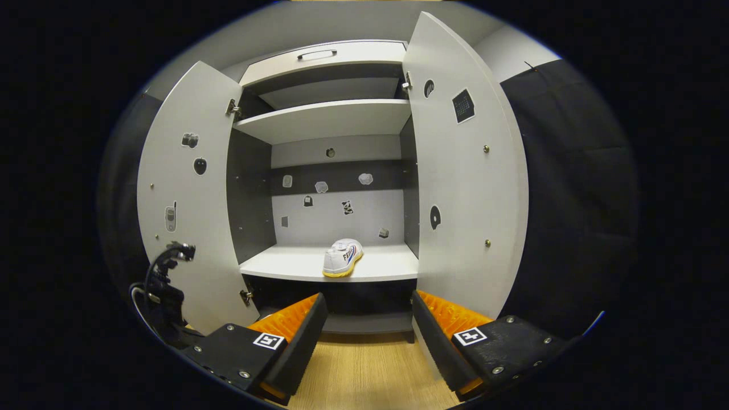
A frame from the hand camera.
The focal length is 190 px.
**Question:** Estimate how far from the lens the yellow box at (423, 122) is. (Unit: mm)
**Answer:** This photo doesn't show any yellow box.

**Question:** Based on this photo, what's the distance between pixel (319, 211) and pixel (260, 263), in mm?
**Answer:** 294 mm

**Question:** Find the distance between the cabinet at (318, 123) and pixel (404, 89). (Unit: mm)
**Answer:** 270 mm

